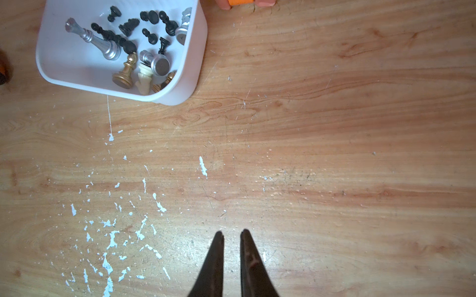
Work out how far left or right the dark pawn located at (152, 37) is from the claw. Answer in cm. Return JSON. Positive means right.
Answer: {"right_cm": -13.1}
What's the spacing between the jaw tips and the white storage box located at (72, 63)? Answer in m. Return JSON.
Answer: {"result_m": 0.375}
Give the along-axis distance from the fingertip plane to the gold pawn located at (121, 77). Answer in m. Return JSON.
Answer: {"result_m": 0.210}
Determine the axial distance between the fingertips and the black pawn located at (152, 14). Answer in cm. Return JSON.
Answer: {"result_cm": 25.9}
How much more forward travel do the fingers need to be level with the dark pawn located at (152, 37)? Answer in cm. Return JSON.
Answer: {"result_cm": 24.7}
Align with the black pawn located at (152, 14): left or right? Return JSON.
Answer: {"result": "left"}
